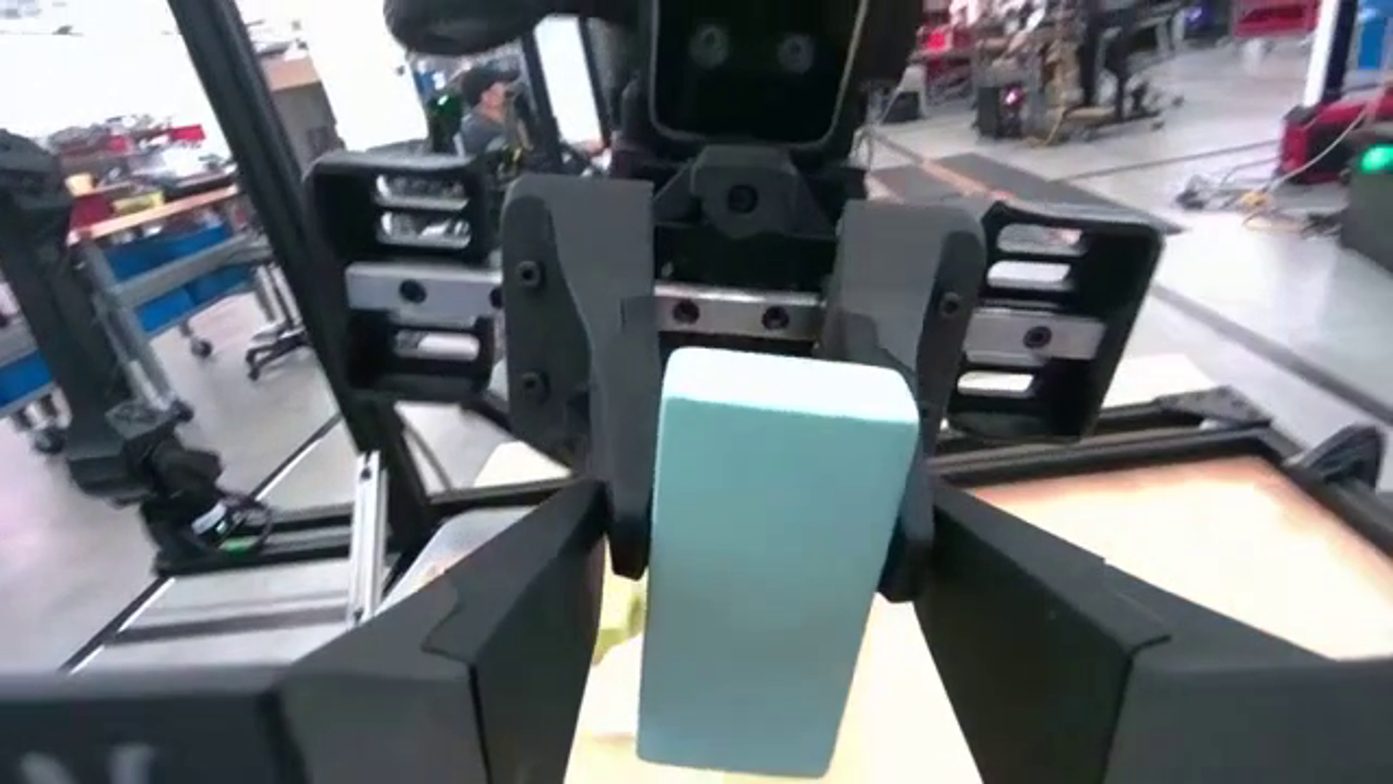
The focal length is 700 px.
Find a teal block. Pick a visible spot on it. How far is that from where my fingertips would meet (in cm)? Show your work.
Where the fingertips would meet: pixel (762, 503), depth ≈ 10.9 cm
Teal block: pixel (786, 432), depth ≈ 7.8 cm
Forward = object depth − fingertip depth = 7.8 − 10.9 = -3.1 cm
Right of the fingertips ≈ 0.0 cm
Down from the fingertips ≈ -1.3 cm
Distance = √(forward² + right² + down²) = √((-3.1)² + 0.0² + (-1.3)²) = 3.4 cm
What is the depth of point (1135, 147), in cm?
491.5
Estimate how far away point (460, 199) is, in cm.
16.0
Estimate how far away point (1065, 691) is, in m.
0.066
